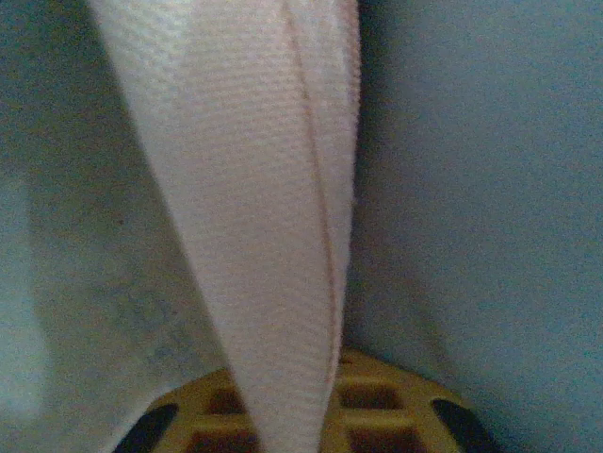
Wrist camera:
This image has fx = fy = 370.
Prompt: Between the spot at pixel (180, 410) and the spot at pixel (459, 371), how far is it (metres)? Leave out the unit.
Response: 0.049

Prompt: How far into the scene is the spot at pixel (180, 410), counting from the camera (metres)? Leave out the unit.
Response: 0.062

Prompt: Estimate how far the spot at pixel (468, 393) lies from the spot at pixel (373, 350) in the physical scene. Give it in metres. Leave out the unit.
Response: 0.020

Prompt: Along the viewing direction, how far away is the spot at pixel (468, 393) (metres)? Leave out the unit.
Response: 0.064

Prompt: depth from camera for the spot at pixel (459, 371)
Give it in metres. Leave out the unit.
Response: 0.064

